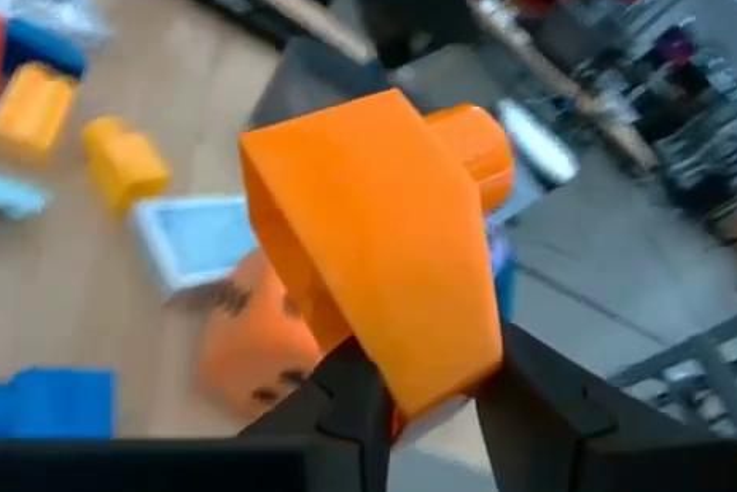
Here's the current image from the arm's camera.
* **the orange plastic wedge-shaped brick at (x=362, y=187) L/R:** Left
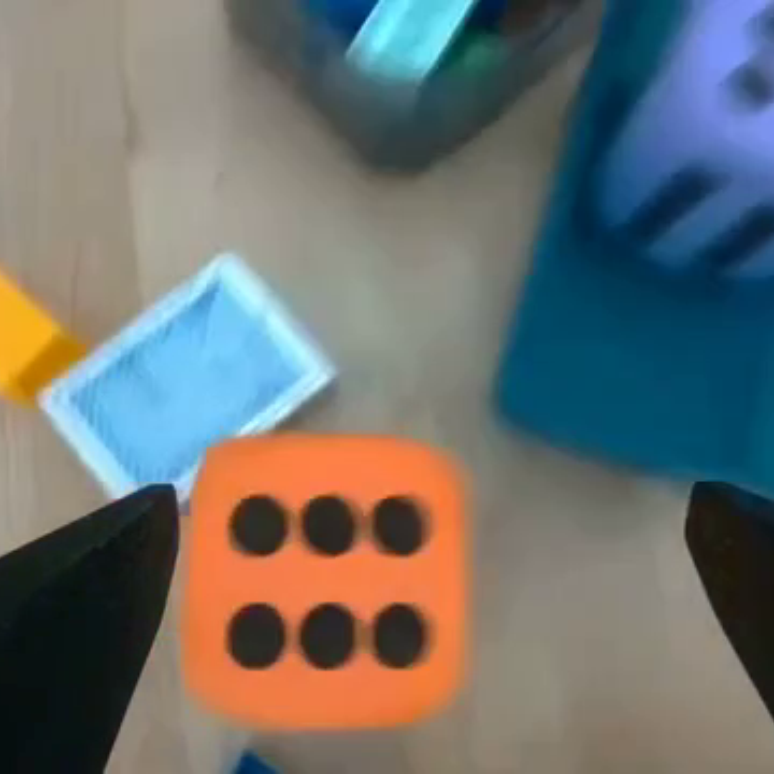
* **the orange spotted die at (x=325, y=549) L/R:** Left
